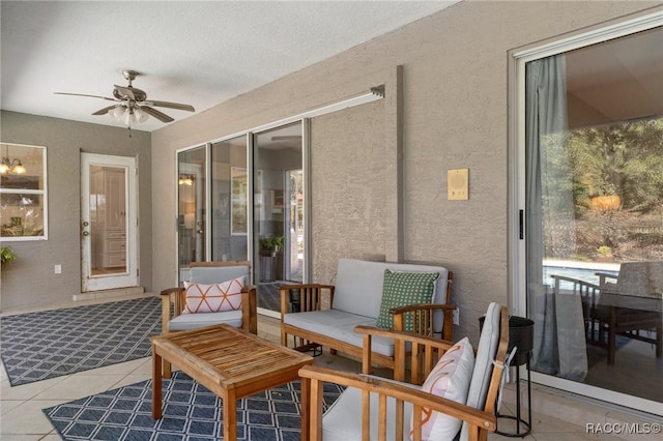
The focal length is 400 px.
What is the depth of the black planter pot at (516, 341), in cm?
213.7
